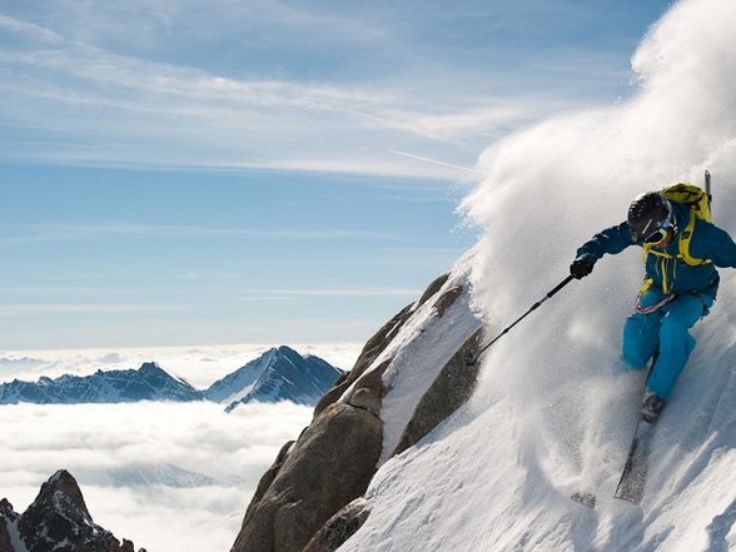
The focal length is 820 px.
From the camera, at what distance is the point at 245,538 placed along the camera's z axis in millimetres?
22249

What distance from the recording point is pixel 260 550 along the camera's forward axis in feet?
70.9

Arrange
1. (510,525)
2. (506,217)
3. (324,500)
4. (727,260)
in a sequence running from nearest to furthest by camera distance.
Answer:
1. (727,260)
2. (510,525)
3. (506,217)
4. (324,500)

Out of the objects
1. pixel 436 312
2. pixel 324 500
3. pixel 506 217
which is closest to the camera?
pixel 506 217

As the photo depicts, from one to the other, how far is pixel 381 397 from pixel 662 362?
1332cm

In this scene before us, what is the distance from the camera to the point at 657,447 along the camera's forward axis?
10.0 metres

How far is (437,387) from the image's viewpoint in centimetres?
2088

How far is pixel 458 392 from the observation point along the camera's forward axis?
66.5 ft

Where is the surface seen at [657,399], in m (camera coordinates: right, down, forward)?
(3.75, 1.60, 10.49)

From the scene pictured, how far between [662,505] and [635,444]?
1.15m

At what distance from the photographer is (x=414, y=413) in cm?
2074

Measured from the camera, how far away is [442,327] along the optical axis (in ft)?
80.4

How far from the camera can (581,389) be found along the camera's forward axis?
1238cm

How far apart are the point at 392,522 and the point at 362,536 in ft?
2.53

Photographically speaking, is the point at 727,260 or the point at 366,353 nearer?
the point at 727,260

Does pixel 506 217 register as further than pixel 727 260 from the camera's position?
Yes

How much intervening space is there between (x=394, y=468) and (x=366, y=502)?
1.12 meters

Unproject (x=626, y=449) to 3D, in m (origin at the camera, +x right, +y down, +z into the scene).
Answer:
(3.39, 2.28, 10.66)

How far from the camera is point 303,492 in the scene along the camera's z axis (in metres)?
21.4

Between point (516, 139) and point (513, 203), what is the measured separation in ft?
5.82

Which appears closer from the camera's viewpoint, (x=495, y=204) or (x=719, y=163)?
(x=719, y=163)

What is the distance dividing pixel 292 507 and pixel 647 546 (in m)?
13.6

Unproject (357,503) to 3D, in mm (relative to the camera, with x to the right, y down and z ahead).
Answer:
(-232, 5114, 18479)
